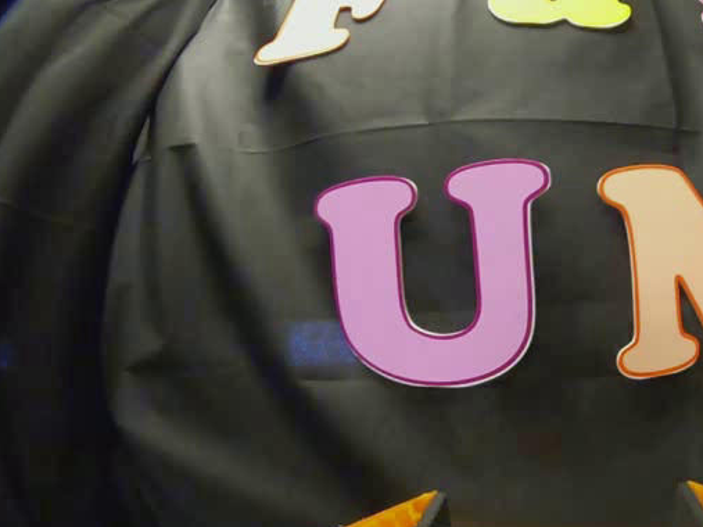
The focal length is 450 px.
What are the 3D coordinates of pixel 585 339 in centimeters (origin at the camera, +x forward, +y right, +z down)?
(46.9, 27.7, 10.4)

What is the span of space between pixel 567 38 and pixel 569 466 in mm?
725

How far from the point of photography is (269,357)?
63.8cm

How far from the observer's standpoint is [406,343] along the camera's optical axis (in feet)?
1.837

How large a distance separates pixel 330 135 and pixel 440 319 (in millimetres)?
348

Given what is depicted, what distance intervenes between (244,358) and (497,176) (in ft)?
1.492

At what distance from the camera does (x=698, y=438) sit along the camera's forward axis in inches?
15.46

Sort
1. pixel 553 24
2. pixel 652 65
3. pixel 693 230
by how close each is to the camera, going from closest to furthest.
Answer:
pixel 693 230 → pixel 652 65 → pixel 553 24

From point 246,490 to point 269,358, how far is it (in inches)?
9.57

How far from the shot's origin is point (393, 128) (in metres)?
0.619

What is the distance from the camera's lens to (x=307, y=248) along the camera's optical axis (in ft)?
2.095

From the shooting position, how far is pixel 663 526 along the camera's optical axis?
15.79 inches

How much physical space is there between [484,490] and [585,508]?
14.5 cm

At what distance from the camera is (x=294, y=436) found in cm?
62.4

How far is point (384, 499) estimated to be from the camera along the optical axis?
588 millimetres

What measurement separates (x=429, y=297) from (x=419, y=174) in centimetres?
18.8

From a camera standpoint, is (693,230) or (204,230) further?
(204,230)

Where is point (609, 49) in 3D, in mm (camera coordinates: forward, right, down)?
(533, 350, -395)

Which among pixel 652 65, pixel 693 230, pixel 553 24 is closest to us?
pixel 693 230

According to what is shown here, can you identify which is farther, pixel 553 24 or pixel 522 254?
pixel 553 24

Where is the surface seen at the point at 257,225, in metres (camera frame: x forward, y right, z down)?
(0.665, -0.147, -0.064)

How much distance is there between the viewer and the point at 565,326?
0.481 m

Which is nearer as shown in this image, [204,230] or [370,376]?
[370,376]
